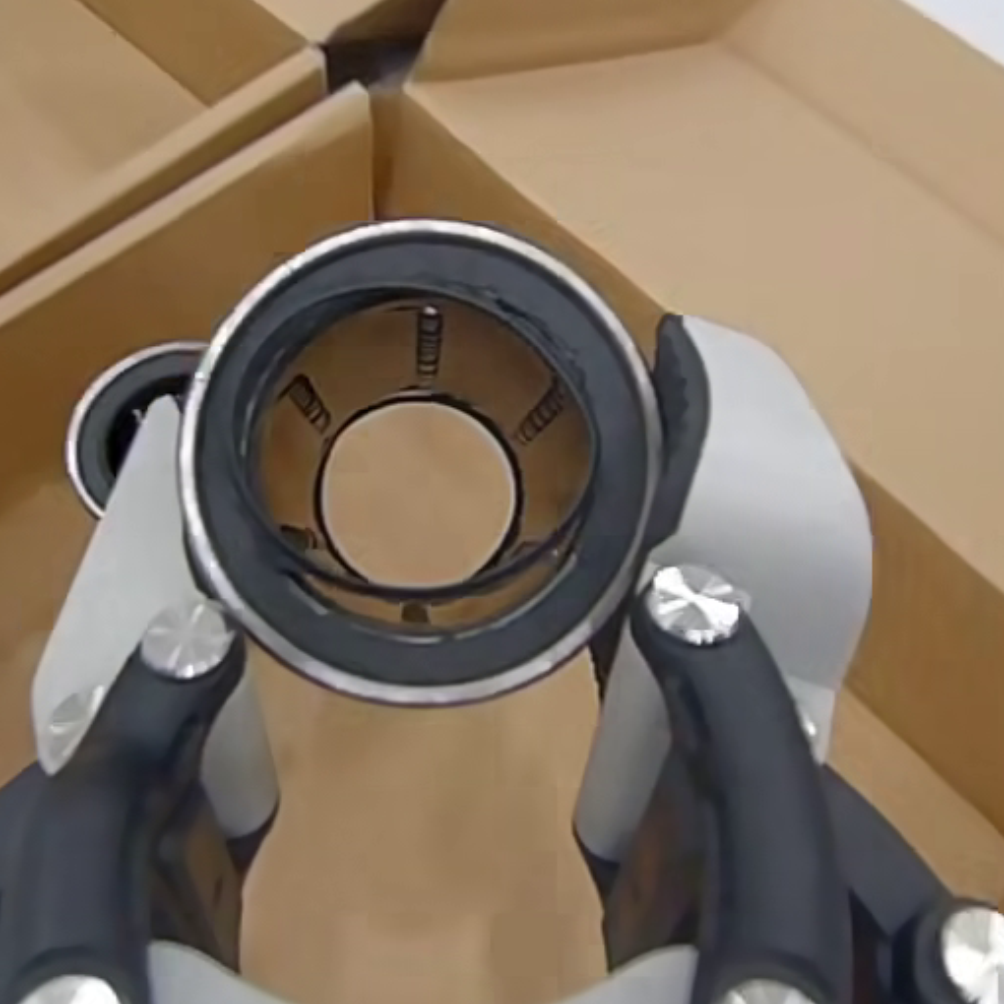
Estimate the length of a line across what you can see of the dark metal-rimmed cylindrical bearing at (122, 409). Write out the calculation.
Physical size ≈ 4.2 cm
Endpoints: (72, 481), (170, 343)
Size in the image = √((170 - 72)² + (481 - 343)²) = 169 px
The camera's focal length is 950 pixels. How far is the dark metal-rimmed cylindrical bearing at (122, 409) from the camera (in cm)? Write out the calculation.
Distance = focal length · physical size / size in the image = 950 · 4.2 / 169 = 23.6 cm
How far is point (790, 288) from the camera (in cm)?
28.0
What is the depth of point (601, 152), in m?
0.297
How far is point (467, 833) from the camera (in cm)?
24.6
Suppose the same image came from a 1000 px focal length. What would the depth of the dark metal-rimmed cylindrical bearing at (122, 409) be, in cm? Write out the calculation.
Distance = focal length · physical size / size in the image = 1000 · 4.2 / 169 = 24.9 cm
